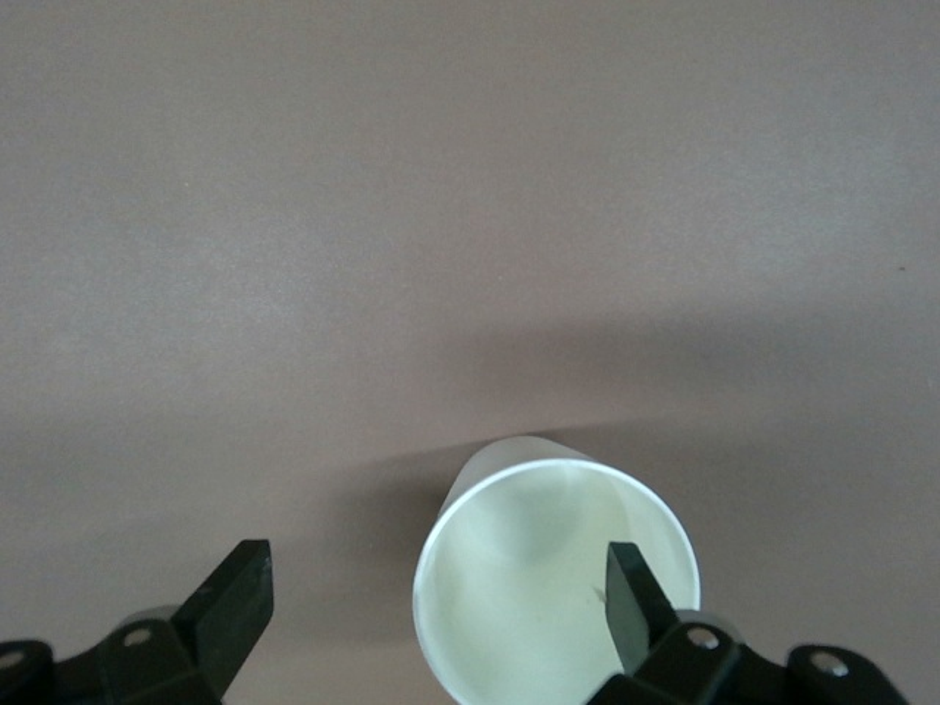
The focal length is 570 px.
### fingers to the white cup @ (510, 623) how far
5.4 cm

